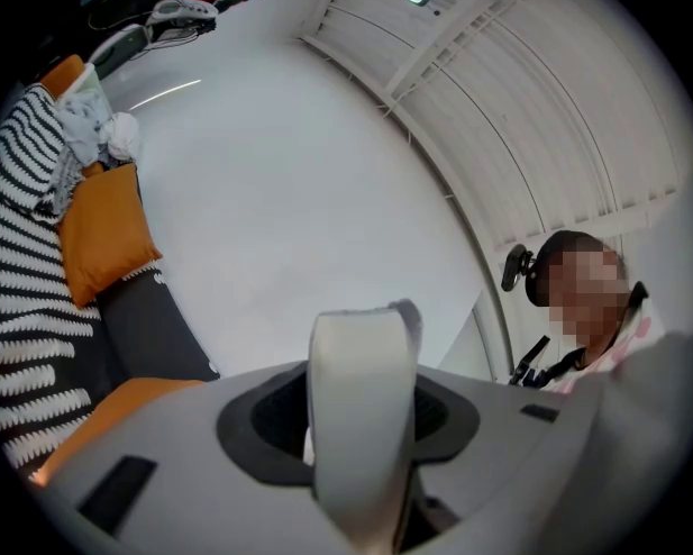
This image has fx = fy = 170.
How far does the surface at (475, 217) lie from the point of view of this shot? (Unit: millimeters) Reply in plain English. The surface at (475, 217) appears at a camera distance of 550 mm.
Compare the depth of the surface at (379, 137) and the surface at (495, 237); which is closer to the camera? Reply in plain English. In the depth comparison of the surface at (379, 137) and the surface at (495, 237), the closer one is the surface at (379, 137).
what depth is the surface at (449, 239) at
(Unit: millimeters) Reply in plain English. The distance between the lens and the surface at (449, 239) is 537 mm.
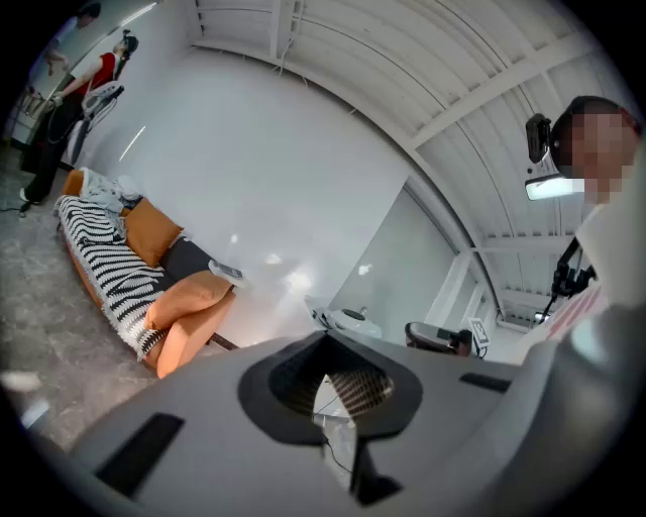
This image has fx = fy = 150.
How far does the small book at pixel (227, 270) lie from the point of view of this shot? (Unit: millimeters) Reply in plain English. The small book at pixel (227, 270) appears at a camera distance of 836 mm.
Compare the depth of the surface at (409, 254) and the surface at (261, 331); which is closer to the camera? Reply in plain English. In the depth comparison of the surface at (409, 254) and the surface at (261, 331), the closer one is the surface at (261, 331).
what depth is the surface at (409, 131) at
(Unit: millimeters) Reply in plain English. The distance between the lens and the surface at (409, 131) is 1128 mm.
